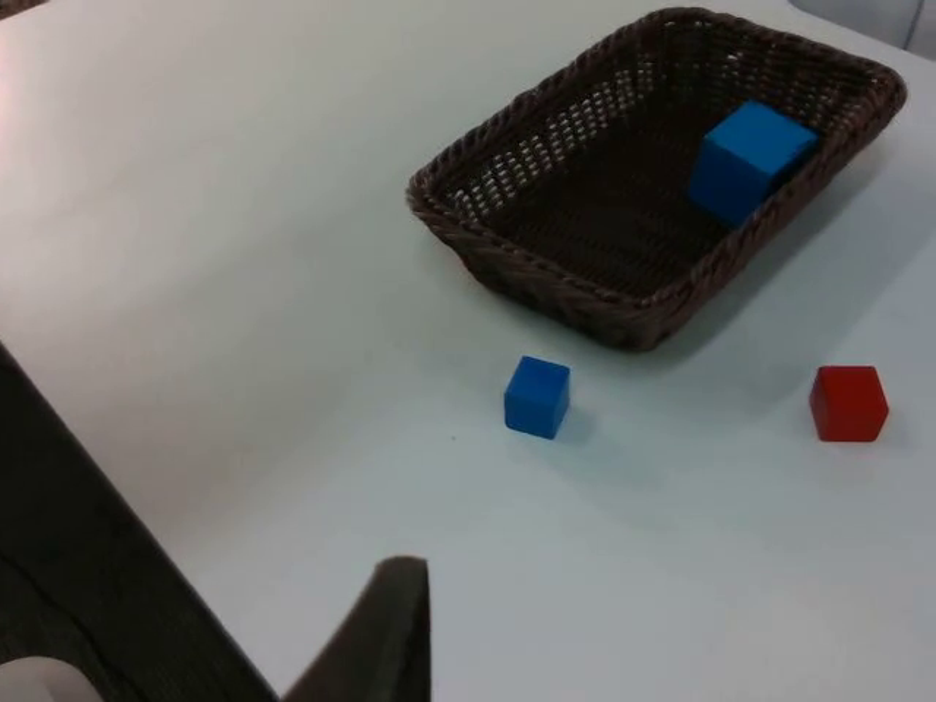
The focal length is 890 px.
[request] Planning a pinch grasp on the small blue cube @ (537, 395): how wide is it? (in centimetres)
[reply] The small blue cube @ (537, 395): about 3.5 cm.
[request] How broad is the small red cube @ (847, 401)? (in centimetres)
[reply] Approximately 3.9 cm.
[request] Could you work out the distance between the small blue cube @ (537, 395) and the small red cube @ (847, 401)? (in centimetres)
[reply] It's about 15.5 cm.
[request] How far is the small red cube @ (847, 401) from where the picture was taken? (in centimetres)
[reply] That's 45.3 cm.
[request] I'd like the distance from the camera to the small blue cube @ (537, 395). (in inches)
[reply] Roughly 18.1 in.
